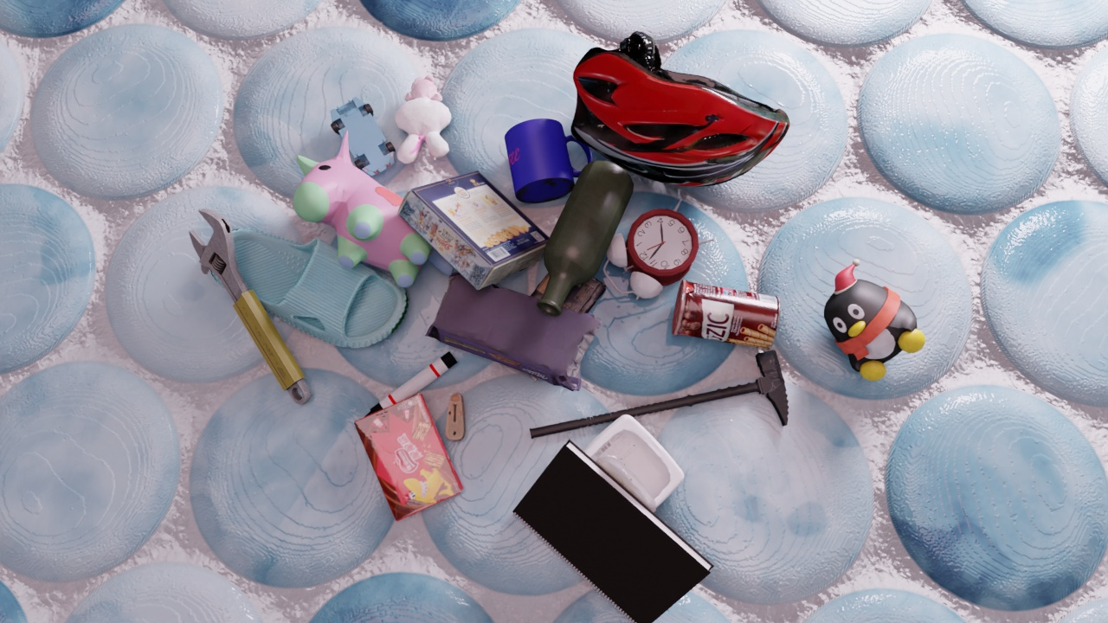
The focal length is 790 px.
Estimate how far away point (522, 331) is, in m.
0.955
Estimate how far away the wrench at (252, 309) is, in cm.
100.1
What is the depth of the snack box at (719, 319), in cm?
99.2
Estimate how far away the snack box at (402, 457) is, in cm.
97.7
